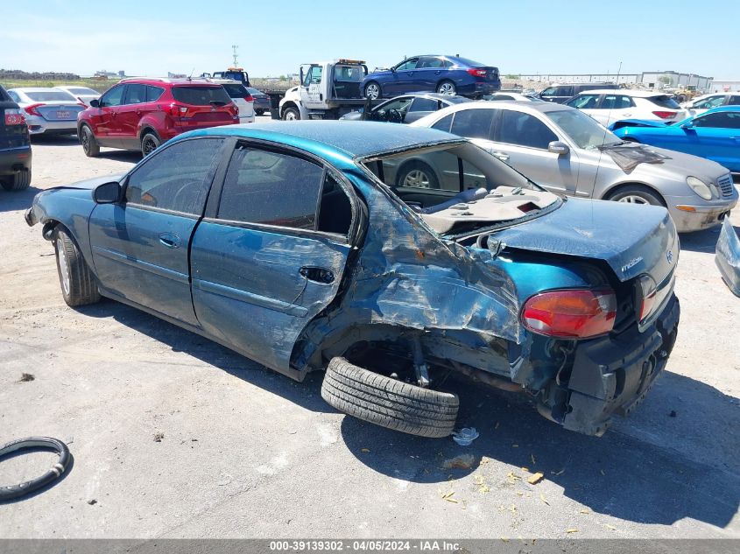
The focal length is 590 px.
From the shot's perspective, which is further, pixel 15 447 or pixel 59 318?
pixel 59 318

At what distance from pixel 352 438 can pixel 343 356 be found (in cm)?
48

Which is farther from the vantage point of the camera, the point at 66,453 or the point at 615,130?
the point at 615,130

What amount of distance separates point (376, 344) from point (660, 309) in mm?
1595

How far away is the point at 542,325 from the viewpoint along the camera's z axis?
2662 millimetres

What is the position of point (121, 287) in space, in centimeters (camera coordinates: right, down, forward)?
(-194, 8, 457)

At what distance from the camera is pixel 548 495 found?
9.59 ft

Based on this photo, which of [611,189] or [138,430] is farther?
[611,189]

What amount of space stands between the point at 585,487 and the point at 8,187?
35.6ft

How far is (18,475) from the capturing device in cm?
307

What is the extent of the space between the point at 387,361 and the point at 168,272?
1.68 meters

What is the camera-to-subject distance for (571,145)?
301 inches

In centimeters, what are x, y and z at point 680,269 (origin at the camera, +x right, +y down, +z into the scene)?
(347, -8, 655)

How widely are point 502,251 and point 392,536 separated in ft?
4.62

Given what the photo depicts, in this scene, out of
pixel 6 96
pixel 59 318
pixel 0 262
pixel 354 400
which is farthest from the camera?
pixel 6 96

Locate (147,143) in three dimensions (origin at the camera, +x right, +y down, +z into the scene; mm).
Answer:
(-4767, -2853, 12555)

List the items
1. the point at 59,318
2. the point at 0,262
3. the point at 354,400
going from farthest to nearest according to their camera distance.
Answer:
1. the point at 0,262
2. the point at 59,318
3. the point at 354,400

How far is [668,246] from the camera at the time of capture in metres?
3.30

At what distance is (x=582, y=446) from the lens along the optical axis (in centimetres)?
334

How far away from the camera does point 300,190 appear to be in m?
3.48

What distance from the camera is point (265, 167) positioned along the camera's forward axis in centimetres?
365

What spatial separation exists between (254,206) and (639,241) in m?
2.20

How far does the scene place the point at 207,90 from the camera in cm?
1257
